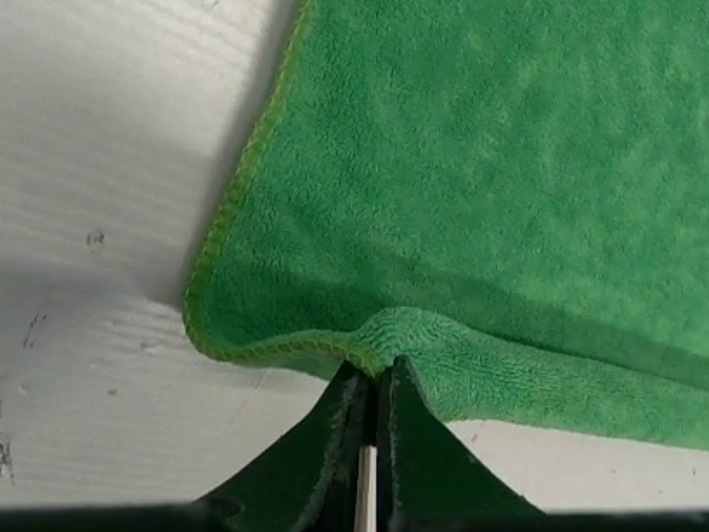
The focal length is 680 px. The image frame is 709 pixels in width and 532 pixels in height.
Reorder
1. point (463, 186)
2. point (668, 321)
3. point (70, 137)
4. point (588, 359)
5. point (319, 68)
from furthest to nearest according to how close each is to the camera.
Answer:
point (668, 321)
point (588, 359)
point (463, 186)
point (319, 68)
point (70, 137)

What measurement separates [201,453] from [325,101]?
0.101 meters

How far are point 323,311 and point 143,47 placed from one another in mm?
82

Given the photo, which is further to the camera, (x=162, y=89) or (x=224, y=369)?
(x=224, y=369)

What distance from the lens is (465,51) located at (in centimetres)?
18.9

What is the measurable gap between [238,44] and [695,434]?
0.934ft

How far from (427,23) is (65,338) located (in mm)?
120

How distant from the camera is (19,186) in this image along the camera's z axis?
14.7 cm

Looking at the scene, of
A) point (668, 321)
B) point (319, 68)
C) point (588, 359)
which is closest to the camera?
point (319, 68)

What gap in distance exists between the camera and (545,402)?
234 mm

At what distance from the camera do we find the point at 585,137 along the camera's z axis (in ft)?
0.744

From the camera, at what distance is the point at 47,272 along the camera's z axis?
156 mm

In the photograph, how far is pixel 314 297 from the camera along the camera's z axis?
189 millimetres

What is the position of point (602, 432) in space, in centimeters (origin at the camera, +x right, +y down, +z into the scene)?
(10.3, 7.0, 27.5)

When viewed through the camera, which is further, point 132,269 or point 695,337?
point 695,337

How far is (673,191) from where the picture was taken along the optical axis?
265 mm

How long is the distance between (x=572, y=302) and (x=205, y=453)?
5.64 inches

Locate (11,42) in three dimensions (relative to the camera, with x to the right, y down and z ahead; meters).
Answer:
(-0.067, -0.044, 0.137)

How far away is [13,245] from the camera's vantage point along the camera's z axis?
150 millimetres

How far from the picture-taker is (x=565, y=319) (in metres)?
0.254

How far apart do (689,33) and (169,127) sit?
7.68 inches

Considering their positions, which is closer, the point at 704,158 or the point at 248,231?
the point at 248,231

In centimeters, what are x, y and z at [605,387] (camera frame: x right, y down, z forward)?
(10.0, 4.8, 26.2)
